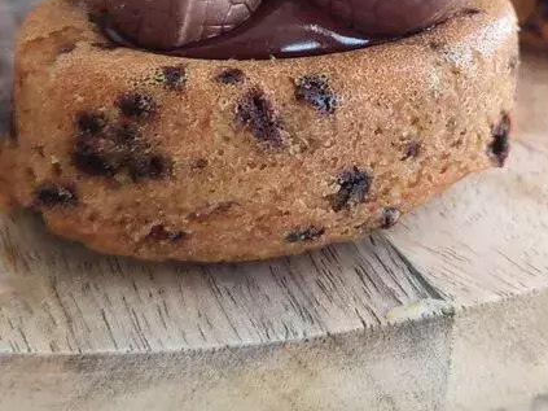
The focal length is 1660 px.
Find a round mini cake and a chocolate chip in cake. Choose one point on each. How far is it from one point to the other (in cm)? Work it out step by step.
Round mini cake: pixel (261, 74), depth ~ 24.0 cm
Chocolate chip in cake: pixel (259, 117), depth ~ 23.8 cm
Offset in the image plane ~ 0.6 cm
Depth offset = 24.0 - 23.8 = 0.2 cm
Straight-line distance = sqrt(offset in the image plane**2 + depth offset**2) = sqrt(0.6**2 + 0.2**2) = 0.6 cm
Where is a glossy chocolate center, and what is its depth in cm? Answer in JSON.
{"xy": [276, 35], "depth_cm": 24.7}
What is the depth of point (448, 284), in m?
0.25
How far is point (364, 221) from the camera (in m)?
0.25
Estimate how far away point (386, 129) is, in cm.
24.4
